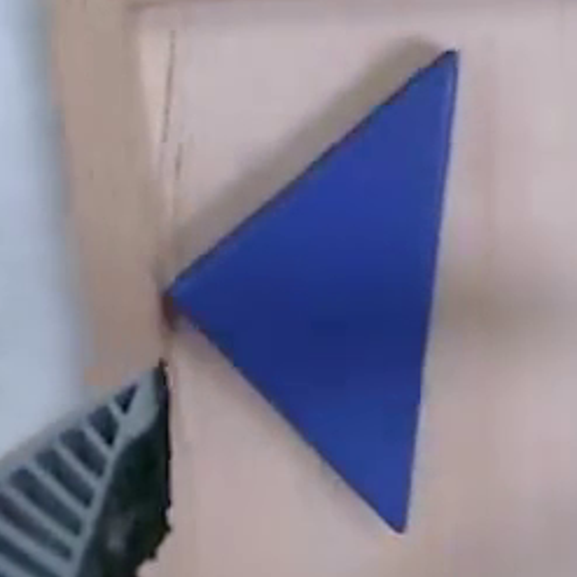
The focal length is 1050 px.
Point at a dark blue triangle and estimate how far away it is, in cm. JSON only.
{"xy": [339, 290], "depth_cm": 15.3}
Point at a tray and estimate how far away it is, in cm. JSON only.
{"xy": [99, 124], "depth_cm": 14.9}
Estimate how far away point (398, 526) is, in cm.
16.1
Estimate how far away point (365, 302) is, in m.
0.153
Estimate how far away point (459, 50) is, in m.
0.146
